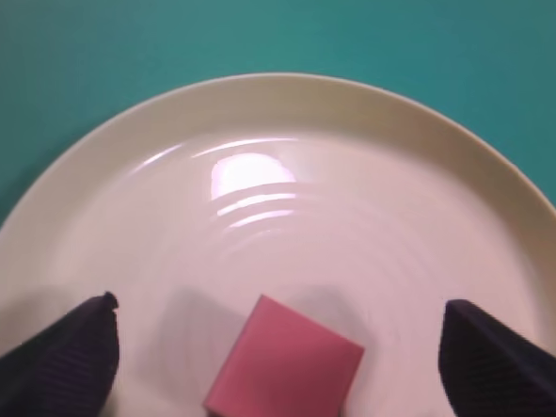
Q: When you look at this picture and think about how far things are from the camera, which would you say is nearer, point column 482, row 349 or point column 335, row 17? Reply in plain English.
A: Looking at point column 482, row 349 and point column 335, row 17, the camera sits closer to point column 482, row 349.
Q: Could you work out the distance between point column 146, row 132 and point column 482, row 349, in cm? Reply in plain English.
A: A straight line from point column 146, row 132 to point column 482, row 349 would be 14.4 centimeters long.
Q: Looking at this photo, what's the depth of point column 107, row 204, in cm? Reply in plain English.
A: Point column 107, row 204 sits 18.2 centimeters from the camera.
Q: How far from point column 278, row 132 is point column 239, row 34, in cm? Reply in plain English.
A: Point column 278, row 132 lies at a distance from point column 239, row 34 of about 6.9 centimeters.
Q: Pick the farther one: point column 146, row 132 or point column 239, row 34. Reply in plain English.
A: Of the pair point column 146, row 132 and point column 239, row 34, the one farther out is point column 239, row 34.
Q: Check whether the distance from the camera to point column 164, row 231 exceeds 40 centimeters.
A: nope
